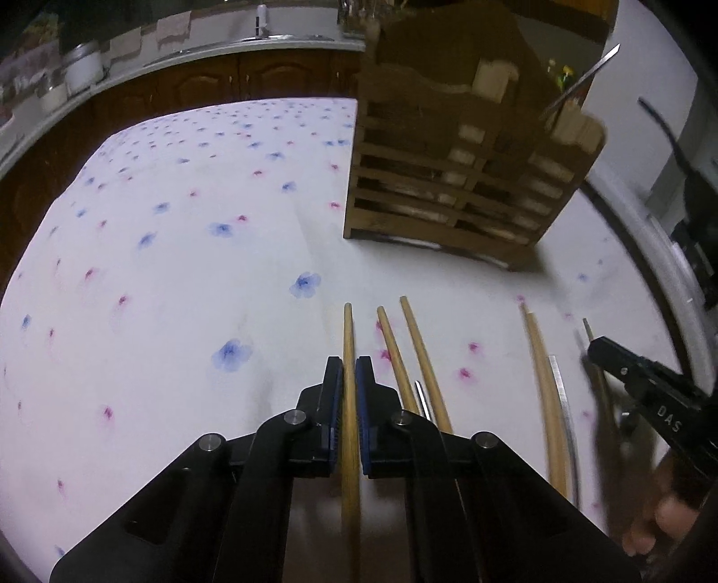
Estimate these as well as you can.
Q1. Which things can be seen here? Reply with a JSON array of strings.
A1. ["black gripper", "wooden chopsticks", "thin metal sticks", "slatted wooden holder", "white floral tablecloth", "table", "second black gripper", "hand", "wooden cabinets", "counter", "faucet"]

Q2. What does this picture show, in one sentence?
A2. A black gripper is holding a wooden chopstick over a flower-patterned table, with more sticks and a slatted wooden holder beyond it.

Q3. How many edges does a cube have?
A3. A cube has 12 edges.

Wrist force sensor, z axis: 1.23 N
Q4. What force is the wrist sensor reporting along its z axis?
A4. 1.23 N

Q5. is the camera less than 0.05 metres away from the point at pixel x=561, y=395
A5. nope

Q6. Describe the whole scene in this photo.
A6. A black gripper holds a wooden chopstick upright over a table covered with a white cloth dotted with blue and pink flowers. More wooden sticks and some thin metal ones lie nearby, with a slatted wooden holder behind them and part of a second black gripper and a hand at the right. Wooden cabinets and a counter run along the back of the room.

